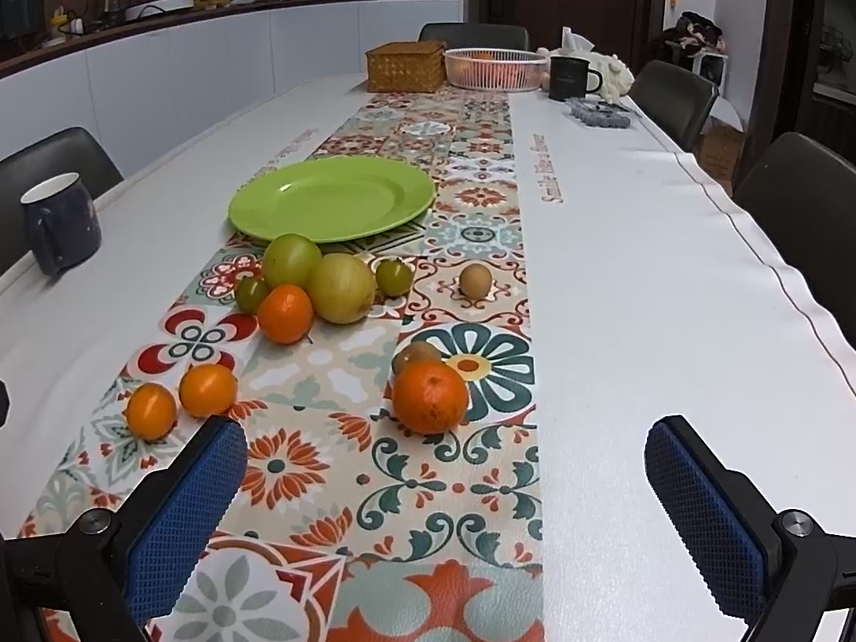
If a detector's box for the dark blue mug landed squarely on the brown kiwi, is the box displaced to the left or right of where it belongs?
Right
Suppose a laser rangefinder on the camera measures both. Which reflection returns sooner, the dark blue mug or the orange located at (430, 398)?
The orange
Should a gripper that must stay clear of the dark blue mug avoid moving left from the brown kiwi, as seen by the camera?
Yes
Suppose the dark blue mug and the orange located at (430, 398) were shifted, keeping their distances from the camera, so it looked straight through both. Which would be at the back, the orange located at (430, 398) or the dark blue mug?
The dark blue mug
